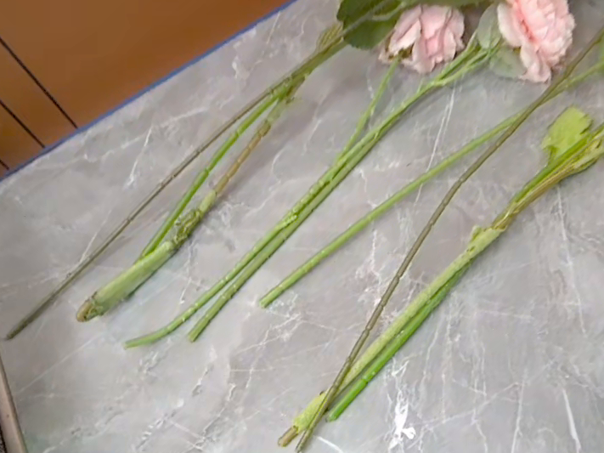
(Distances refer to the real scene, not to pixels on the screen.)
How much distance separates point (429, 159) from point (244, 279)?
0.158m

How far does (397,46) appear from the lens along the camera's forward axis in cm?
46.6

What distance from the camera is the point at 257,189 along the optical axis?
1.531 feet

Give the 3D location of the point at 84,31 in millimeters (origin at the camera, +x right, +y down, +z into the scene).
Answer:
(-189, -165, 603)

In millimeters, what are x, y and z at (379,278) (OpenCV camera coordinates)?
(54, 33, 383)

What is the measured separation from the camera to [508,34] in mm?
405

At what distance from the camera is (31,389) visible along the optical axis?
0.430 m

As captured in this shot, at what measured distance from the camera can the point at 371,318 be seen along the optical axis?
367 mm

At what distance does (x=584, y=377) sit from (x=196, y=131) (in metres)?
0.369

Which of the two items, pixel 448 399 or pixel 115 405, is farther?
pixel 115 405

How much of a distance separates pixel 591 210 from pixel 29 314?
0.408 meters

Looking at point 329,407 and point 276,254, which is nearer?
point 329,407

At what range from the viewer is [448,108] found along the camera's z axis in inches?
17.70

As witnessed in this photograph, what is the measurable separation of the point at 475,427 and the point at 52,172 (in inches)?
16.51

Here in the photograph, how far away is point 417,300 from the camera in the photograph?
34.8cm

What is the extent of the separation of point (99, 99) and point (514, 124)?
0.429 metres

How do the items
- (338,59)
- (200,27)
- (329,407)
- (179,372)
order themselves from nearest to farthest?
1. (329,407)
2. (179,372)
3. (338,59)
4. (200,27)

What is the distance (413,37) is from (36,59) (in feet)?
1.152

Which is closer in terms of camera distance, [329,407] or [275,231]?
[329,407]

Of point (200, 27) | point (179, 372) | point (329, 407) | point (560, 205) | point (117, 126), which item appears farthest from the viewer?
point (200, 27)

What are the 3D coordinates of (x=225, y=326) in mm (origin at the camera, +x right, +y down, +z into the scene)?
(-47, 64, 404)

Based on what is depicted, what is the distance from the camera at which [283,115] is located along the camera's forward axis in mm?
504

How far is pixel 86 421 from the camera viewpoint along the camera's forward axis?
40.0 centimetres
